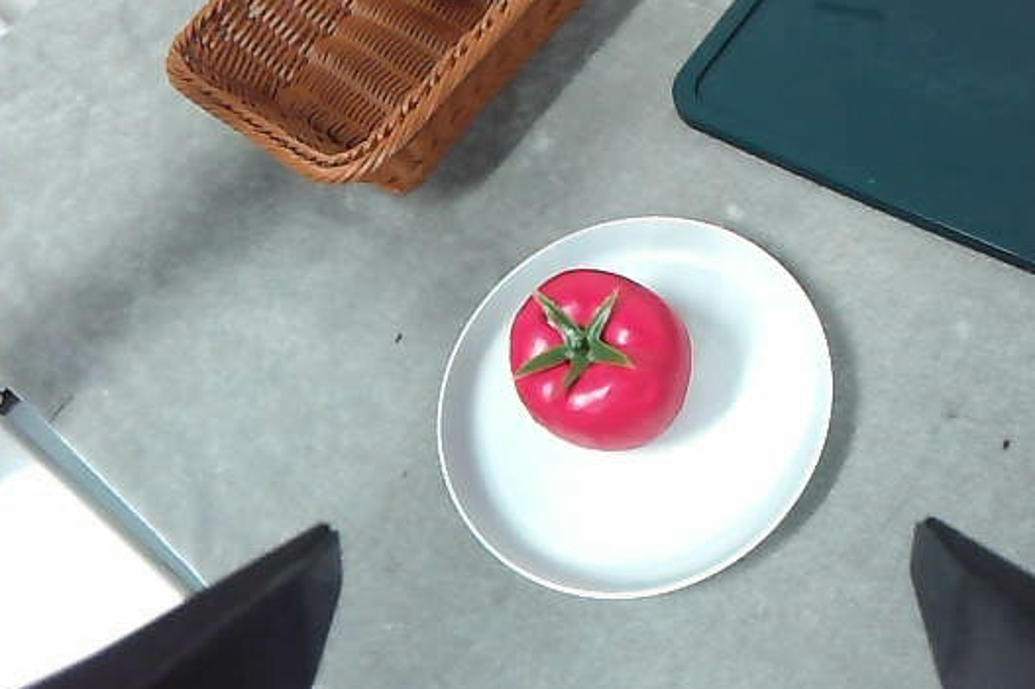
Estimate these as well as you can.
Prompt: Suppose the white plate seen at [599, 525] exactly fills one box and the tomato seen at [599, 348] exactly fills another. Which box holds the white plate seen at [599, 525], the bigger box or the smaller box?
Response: the bigger box

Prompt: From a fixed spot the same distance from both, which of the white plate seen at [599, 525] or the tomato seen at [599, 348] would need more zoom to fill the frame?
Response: the tomato

